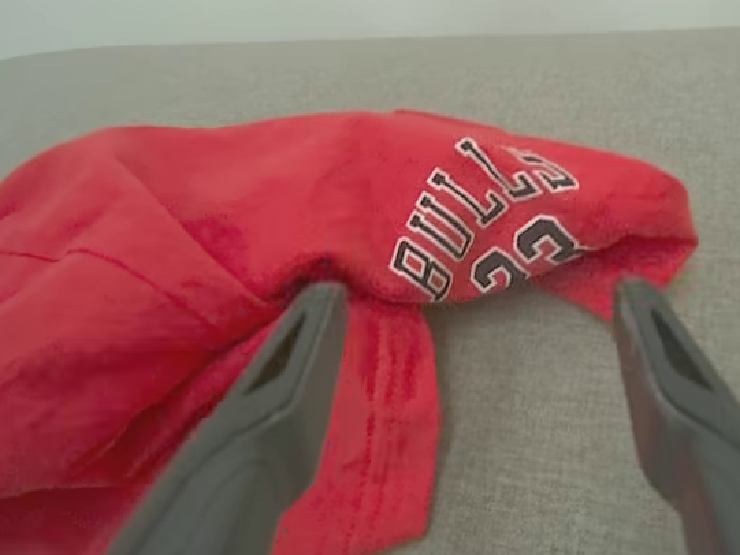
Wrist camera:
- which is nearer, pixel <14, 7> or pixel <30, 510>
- Looks like pixel <30, 510>.
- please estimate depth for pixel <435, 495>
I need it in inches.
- Approximately 7.2 in.
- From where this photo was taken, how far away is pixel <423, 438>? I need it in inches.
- Somewhere near 7.3 in.
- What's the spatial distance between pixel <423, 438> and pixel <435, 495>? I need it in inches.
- They're about 0.6 in apart.
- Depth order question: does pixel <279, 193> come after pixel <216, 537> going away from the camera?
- Yep.
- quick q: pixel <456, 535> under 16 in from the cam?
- Yep.
